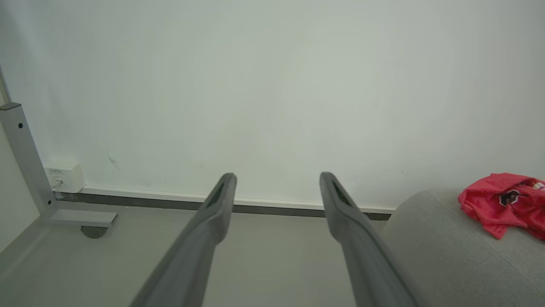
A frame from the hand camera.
In this image, is the spot at pixel (230,134) over 2 meters away from the camera? -> No.
Estimate the camera's range to the spot at pixel (46,199). (Unit: m) -> It's roughly 0.531 meters from the lens.
Find which of the spot at pixel (482,249) and the spot at pixel (302,151) lies farther from the camera. -> The spot at pixel (302,151), by depth.
What's the depth of the spot at pixel (52,80) in this frame? (Unit: m) -> 0.522 meters or so.
The spot at pixel (367,194) is less than 1 meter from camera, true? -> Yes.
If I'm looking through this camera, how far away is the spot at pixel (205,160)? (Unit: m) -> Somewhere near 0.691 meters.
